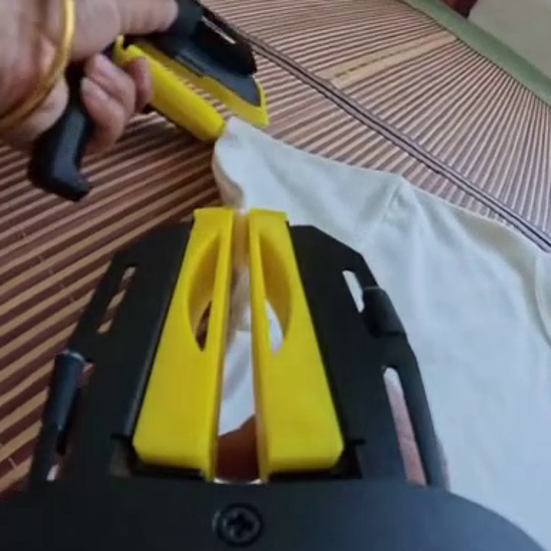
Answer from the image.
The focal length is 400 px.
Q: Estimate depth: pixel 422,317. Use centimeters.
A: Approximately 28.5 cm.
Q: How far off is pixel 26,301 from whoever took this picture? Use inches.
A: Approximately 8.3 in.
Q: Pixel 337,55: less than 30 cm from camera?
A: No.
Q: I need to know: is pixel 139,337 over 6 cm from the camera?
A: Yes.
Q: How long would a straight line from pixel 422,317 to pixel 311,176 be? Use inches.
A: Approximately 6.0 in.
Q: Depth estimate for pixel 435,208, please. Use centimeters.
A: Approximately 36.5 cm.
